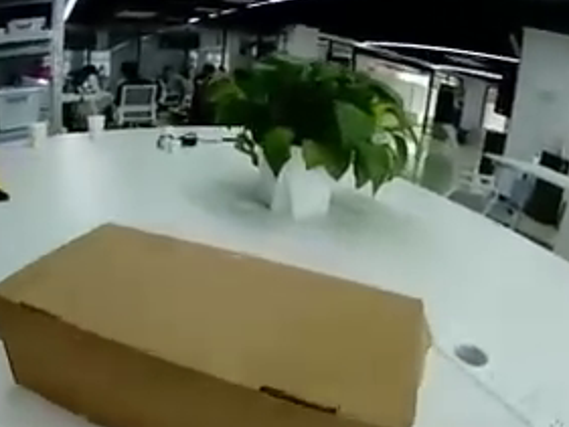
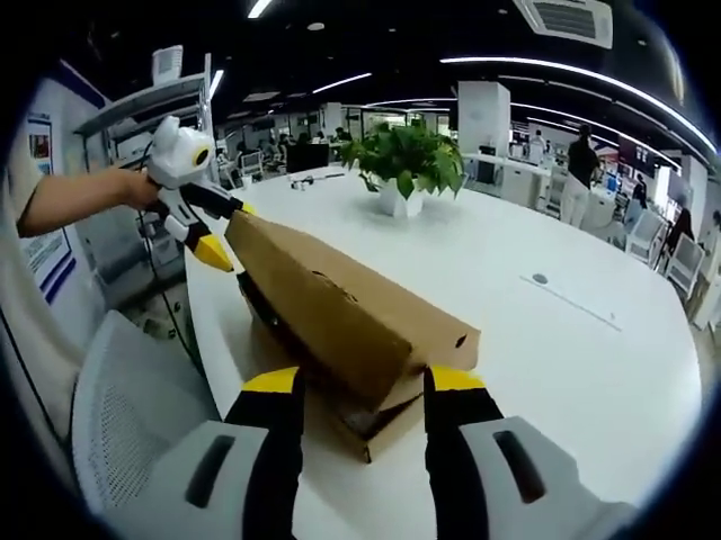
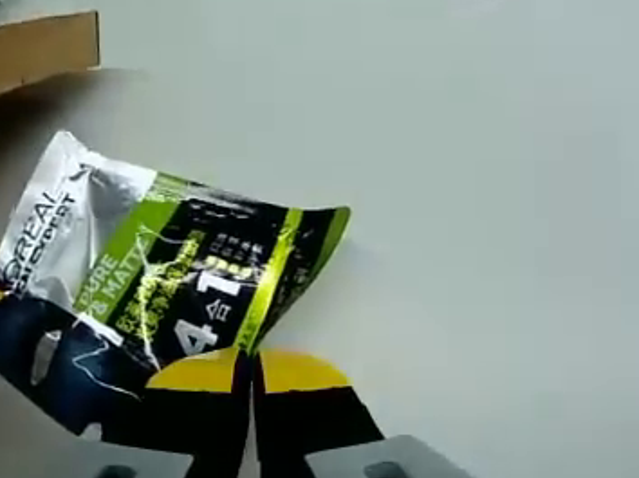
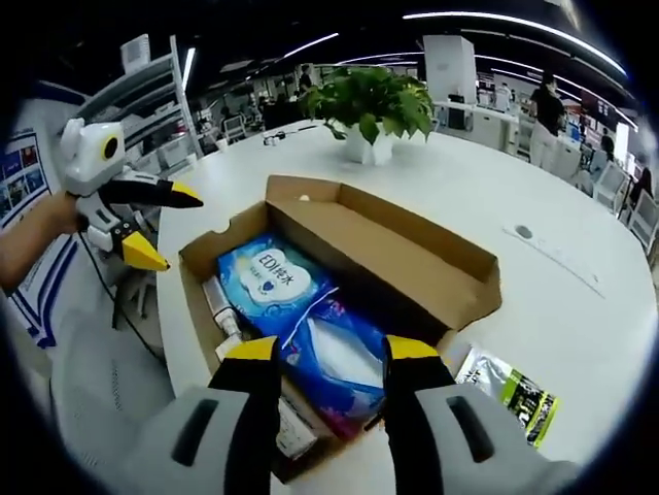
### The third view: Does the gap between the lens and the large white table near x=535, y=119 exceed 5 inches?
yes

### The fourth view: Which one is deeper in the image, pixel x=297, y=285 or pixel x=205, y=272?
pixel x=205, y=272

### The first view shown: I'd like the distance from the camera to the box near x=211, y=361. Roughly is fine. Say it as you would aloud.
eight inches

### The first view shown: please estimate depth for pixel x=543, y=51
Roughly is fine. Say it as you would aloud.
one hundred eighty inches

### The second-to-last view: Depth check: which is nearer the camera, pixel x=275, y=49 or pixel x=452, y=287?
pixel x=452, y=287

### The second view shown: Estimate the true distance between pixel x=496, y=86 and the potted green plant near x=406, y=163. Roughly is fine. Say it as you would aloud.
two hundred fifteen inches

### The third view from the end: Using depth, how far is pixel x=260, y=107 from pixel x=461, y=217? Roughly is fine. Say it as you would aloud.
two hundred sixty-eight inches

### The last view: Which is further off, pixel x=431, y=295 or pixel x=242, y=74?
pixel x=242, y=74

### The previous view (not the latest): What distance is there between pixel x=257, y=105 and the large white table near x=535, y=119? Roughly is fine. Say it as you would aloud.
six inches

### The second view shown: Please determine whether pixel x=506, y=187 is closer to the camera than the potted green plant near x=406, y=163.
no

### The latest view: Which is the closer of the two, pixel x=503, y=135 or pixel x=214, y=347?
pixel x=214, y=347

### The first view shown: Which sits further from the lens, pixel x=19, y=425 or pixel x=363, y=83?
pixel x=363, y=83

